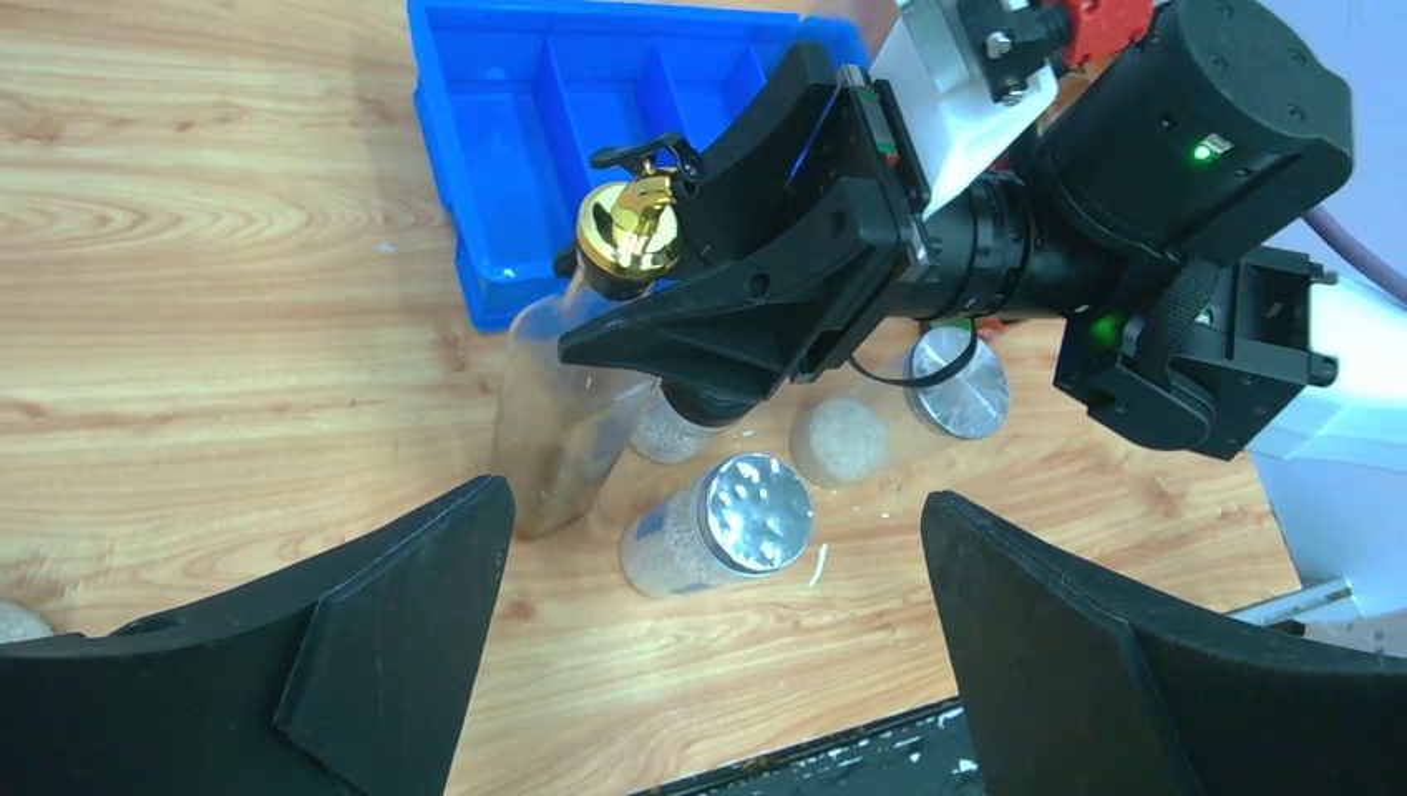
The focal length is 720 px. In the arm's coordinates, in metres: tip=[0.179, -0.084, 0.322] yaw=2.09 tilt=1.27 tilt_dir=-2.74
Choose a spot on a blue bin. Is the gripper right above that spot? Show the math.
Blue bin: at (559, 78)
Going straight down, the gripper lands at: (516, 613)
Error right in the picture ≈ -0.022 m, ignoring height (the point only appears right of the landing spot because of the viewpoint)
Error up in the picture ≈ 0.347 m
Picture right, in the arm's axes = (cos(yaw), sin(yaw)) = (cos(2.09), sin(2.09)) = (-0.496, 0.868)
Picture up, in the arm's axes = (-sin(yaw), cos(yaw)) = (-0.868, -0.496)
Move = error right · picture right + error up · picture up = -0.022 · (-0.496, 0.868) + 0.347 · (-0.868, -0.496) = (-0.290, -0.191) m
Goal = tip + move = (0.179, -0.084) + (-0.290, -0.191) = (-0.111, -0.275) m
Distance to move = √((-0.290)² + (-0.191)²) = 0.347 m
Lined up (within 0.02 m)? 0.347 ≥ 0.02, so no
